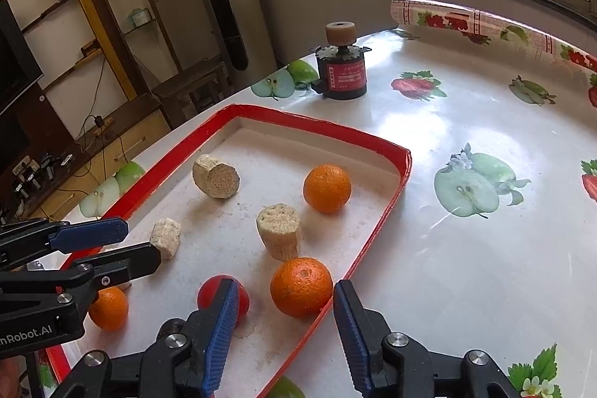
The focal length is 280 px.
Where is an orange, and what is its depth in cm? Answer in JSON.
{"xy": [300, 286], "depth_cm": 15.1}
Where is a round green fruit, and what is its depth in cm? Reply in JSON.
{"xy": [464, 192], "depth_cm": 19.8}
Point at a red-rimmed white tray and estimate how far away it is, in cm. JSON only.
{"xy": [272, 146], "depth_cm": 27.6}
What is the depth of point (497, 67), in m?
0.32
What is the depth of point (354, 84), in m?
0.30
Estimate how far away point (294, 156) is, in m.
0.26
